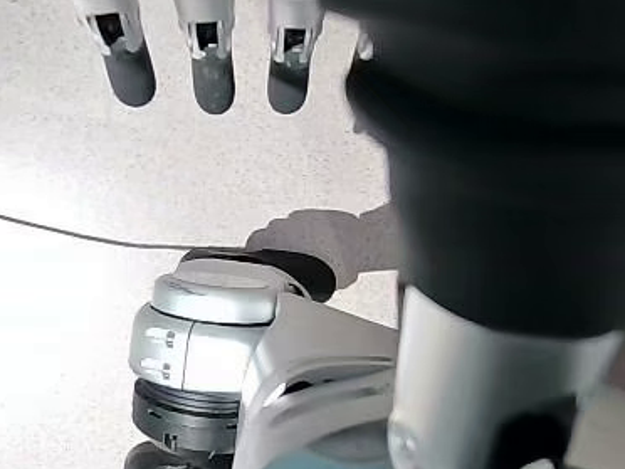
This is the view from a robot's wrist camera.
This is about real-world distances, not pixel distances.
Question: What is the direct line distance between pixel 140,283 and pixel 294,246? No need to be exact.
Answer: roughly 0.20 meters

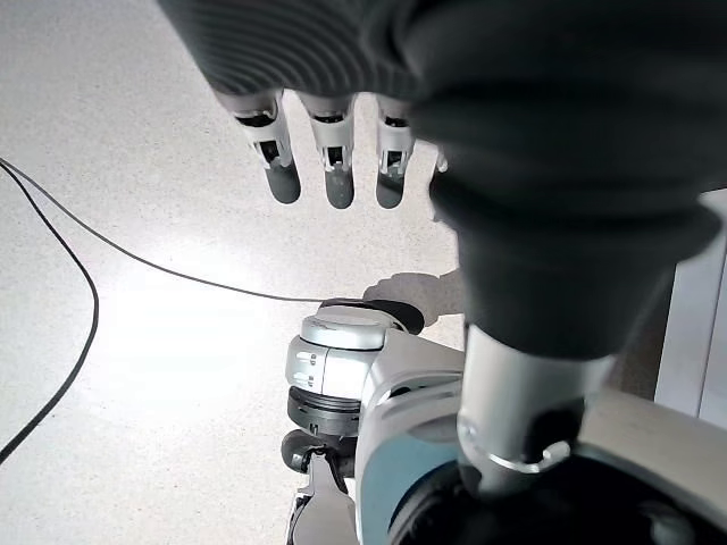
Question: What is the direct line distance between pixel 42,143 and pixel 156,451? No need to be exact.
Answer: roughly 0.57 meters

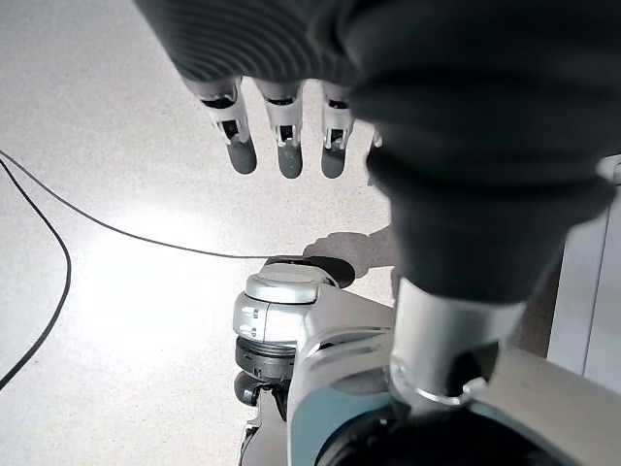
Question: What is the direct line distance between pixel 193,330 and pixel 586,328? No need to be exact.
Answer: roughly 0.75 meters

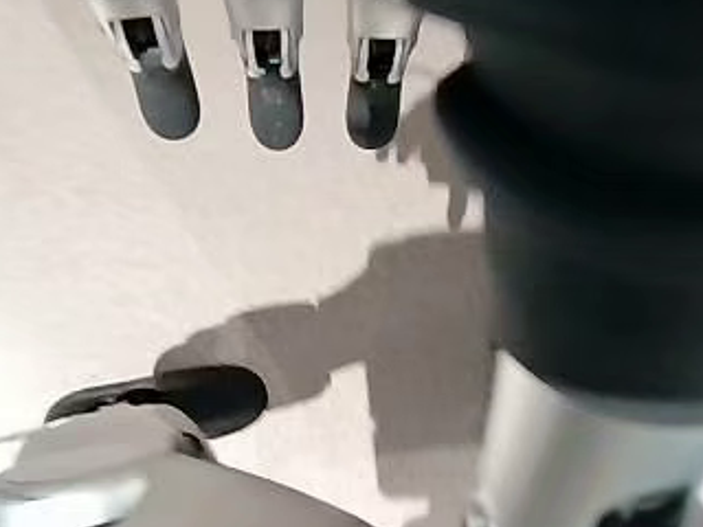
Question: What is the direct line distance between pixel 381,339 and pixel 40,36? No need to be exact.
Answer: roughly 0.44 meters

